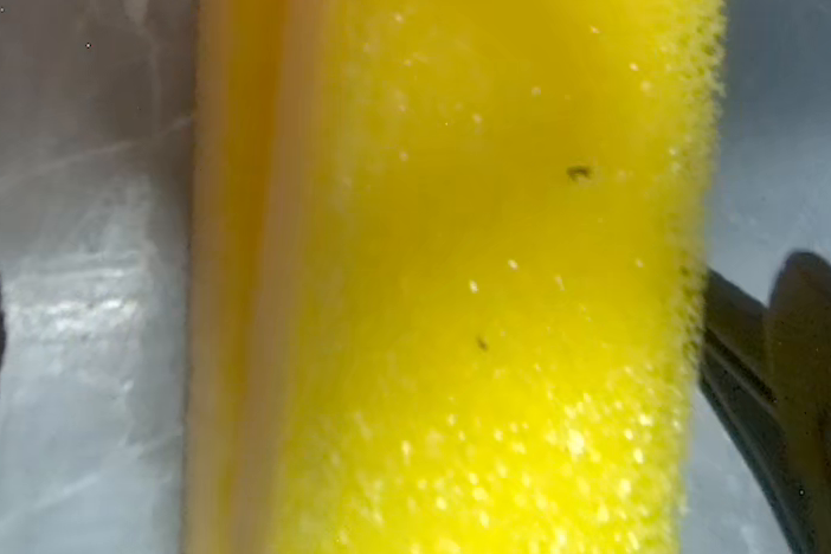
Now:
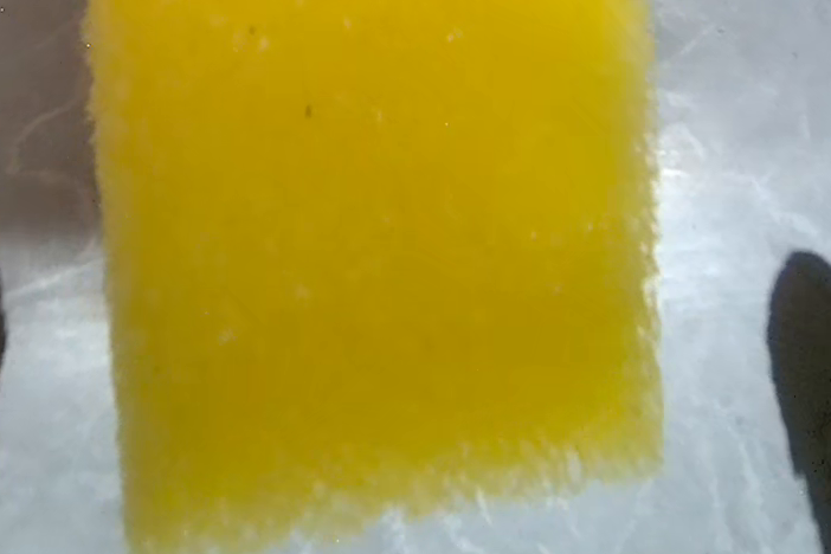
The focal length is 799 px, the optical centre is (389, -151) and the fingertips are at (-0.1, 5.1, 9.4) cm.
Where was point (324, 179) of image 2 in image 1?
[483, 405]
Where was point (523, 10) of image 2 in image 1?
[629, 251]
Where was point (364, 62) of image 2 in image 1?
[522, 299]
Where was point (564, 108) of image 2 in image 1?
[652, 335]
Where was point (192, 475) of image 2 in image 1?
out of view
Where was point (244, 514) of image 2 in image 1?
out of view
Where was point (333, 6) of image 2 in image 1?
[500, 238]
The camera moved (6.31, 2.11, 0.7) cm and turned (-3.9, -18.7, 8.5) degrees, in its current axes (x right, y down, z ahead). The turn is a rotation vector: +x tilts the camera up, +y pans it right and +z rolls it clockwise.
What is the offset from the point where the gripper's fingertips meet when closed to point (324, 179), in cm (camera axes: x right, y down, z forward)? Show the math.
Match in image 1: (483, 405)
Lens distortion: small
Without the rotation = (483, 405) rotated by (3.9, 18.7, -8.5) degrees = (844, 344)
Shift in x = 844 - 324 = 520 px
Pixels from centre = 844 - 389 = 455 px
Depth = (focal length · move right - pixels from centre · move ahead) / shift = (799 · 6.31 - 455 · 0.7) / 520 = (5041.69 - 318.5) / 520 = 4723.19 / 520 = 9.1 cm
Right of the camera ≈ -0.7 cm
Down from the camera ≈ 3.5 cm
From the fingertips = (right, down, depth) - fingertips = (-0.7, 3.5, 9.1) - (-0.1, 5.1, 9.4) = (-0.6, -1.6, -0.3) cm
Would closing now pinch that exact spot? maybe
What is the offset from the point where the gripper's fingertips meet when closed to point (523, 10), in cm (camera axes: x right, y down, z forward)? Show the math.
Match in image 1: (629, 251)
Lens distortion: small
Without the rotation = (629, 251) rotated by (3.9, 18.7, -8.5) degrees = (1009, 185)
Shift in x = 1009 - 523 = 486 px
Pixels from centre = 1009 - 389 = 620 px
Depth = (focal length · move right - pixels from centre · move ahead) / shift = (799 · 6.31 - 620 · 0.7) / 486 = (5041.69 - 434) / 486 = 4607.69 / 486 = 9.5 cm
Right of the camera = (x - centre x) · depth / focal length = (523 - 389) · 9.5 / 799 = 1.6 cm
Down from the camera = (y - centre y) · depth / focal length = (10 - (-151)) · 9.5 / 799 = 1.9 cm
From the fingertips = (right, down, depth) - fingertips = (1.6, 1.9, 9.5) - (-0.1, 5.1, 9.4) = (1.7, -3.2, 0.1) cm
Would closing now pinch that exact spot? no
